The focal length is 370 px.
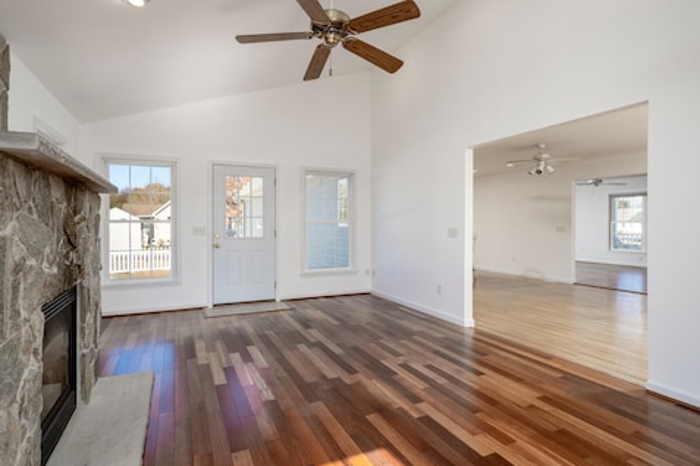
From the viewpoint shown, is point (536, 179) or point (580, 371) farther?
point (536, 179)

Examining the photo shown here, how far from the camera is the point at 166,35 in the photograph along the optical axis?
3018 mm

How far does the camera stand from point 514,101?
3.68 m

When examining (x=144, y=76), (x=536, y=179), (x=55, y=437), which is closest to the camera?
(x=55, y=437)

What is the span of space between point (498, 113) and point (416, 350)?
256 centimetres

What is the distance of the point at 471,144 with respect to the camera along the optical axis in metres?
4.22

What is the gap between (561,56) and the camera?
3.23m

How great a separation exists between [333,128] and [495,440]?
5.01 meters

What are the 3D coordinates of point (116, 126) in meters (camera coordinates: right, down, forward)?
(-3.03, -1.38, 4.72)

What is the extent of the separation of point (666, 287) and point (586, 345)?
1.30 meters

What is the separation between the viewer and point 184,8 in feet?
8.82

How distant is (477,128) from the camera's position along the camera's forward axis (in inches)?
162

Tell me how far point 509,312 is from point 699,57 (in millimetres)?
3460

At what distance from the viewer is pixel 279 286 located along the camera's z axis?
5681 millimetres

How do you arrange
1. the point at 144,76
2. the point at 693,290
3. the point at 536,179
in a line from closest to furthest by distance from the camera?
the point at 693,290
the point at 144,76
the point at 536,179

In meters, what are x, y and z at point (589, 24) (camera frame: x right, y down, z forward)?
(1.96, -1.72, 3.03)

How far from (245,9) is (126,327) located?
12.0 ft

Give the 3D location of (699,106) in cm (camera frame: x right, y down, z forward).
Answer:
(227, -83, 242)

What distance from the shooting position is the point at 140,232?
4.95 metres

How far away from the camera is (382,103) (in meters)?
5.98

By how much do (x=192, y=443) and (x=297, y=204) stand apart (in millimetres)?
4032

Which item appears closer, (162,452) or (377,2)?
(162,452)
